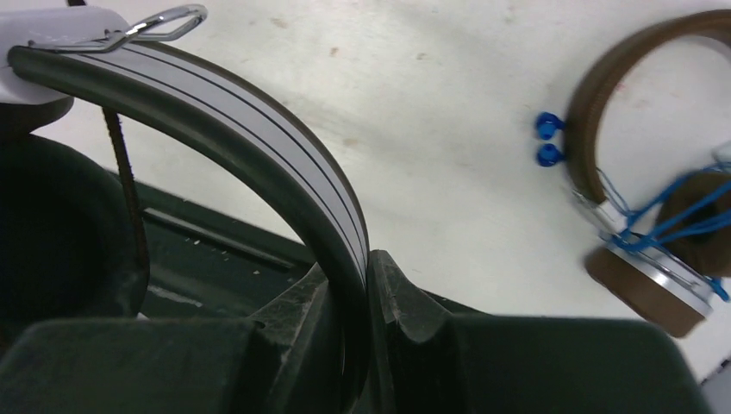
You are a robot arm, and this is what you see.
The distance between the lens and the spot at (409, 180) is 30.2 cm.
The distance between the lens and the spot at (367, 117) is 28.3 cm.
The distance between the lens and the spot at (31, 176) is 14.0 cm.
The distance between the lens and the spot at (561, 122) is 27.4 cm.
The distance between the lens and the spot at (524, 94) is 27.5 cm.
